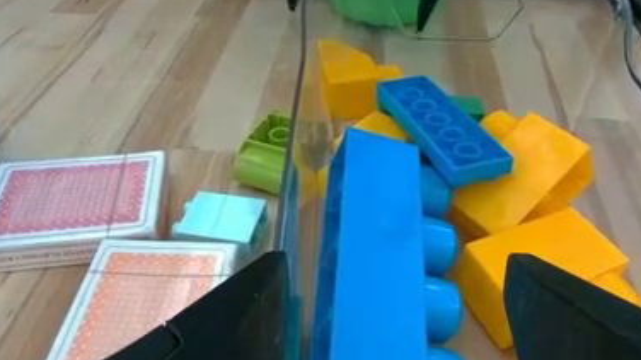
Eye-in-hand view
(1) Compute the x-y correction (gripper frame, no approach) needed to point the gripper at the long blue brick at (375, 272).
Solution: left: 0.1 centimetres; down: 5.3 centimetres
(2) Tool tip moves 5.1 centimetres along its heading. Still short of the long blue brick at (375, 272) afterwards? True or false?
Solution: true
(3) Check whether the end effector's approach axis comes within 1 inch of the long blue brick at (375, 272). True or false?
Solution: false
